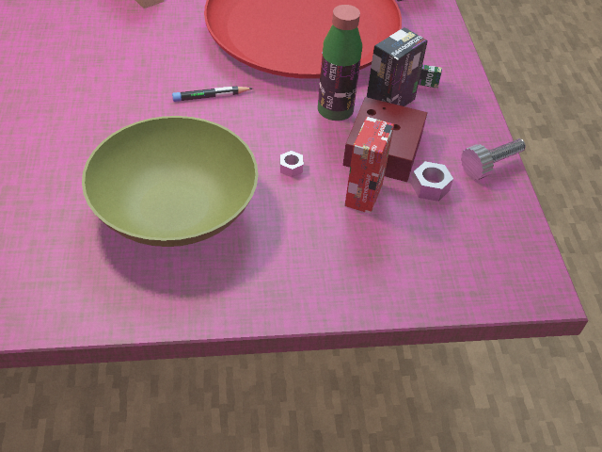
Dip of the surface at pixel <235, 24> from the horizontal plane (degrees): 0
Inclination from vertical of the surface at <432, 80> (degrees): 0
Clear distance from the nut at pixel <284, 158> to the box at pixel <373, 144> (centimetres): 6.0
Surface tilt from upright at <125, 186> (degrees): 55
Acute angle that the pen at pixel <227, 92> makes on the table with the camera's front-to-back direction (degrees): 73
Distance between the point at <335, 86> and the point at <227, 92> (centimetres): 14.2
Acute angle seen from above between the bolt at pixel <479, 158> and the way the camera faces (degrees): 57
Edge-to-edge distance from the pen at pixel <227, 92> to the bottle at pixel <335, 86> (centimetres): 8.4
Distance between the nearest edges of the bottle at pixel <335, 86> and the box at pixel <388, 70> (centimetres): 1.6
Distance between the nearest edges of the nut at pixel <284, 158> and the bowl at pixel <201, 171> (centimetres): 5.0
